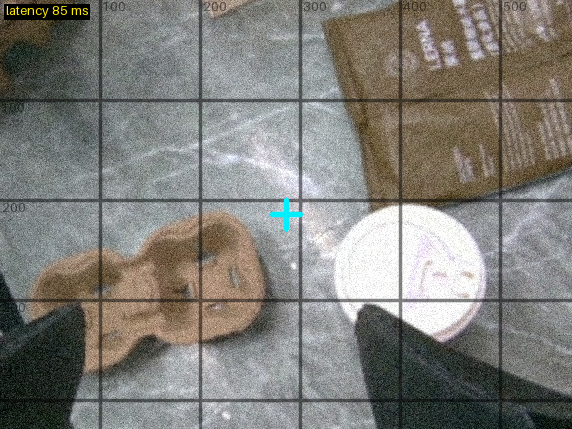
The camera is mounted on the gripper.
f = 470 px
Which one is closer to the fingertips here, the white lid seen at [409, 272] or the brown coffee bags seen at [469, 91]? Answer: white lid
